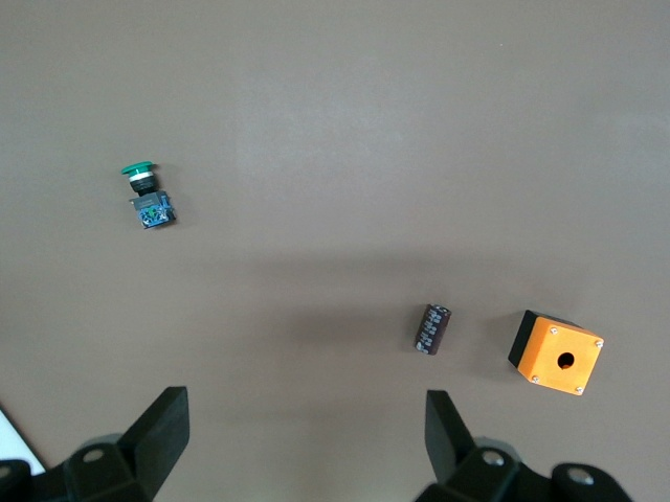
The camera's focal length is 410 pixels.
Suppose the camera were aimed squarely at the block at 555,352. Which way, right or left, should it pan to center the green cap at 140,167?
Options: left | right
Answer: left
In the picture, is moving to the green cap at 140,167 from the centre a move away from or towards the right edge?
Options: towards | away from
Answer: away from
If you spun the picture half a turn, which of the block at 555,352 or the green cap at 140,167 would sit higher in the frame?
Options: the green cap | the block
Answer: the block
